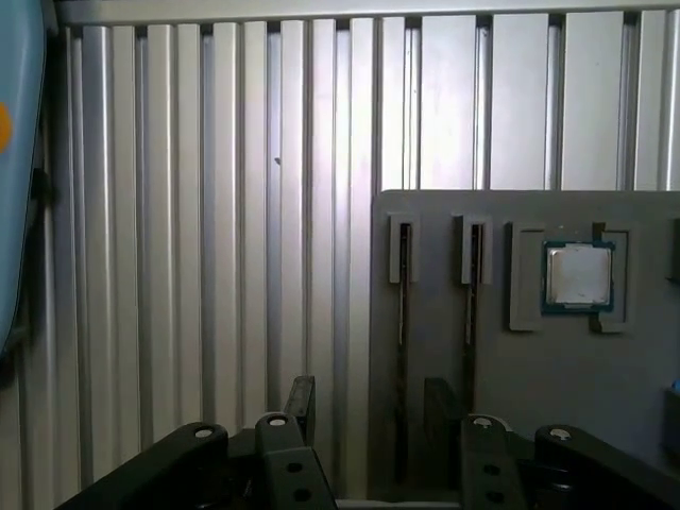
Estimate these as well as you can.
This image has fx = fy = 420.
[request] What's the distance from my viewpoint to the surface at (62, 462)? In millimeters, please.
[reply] around 262 millimeters
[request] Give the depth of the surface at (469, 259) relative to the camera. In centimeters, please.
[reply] around 21.5 centimeters
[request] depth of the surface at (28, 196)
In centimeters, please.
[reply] around 22.3 centimeters
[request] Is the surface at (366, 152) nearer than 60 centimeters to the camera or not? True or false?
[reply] true
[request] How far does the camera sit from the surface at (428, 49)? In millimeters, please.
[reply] around 234 millimeters
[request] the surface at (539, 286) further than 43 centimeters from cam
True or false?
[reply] false
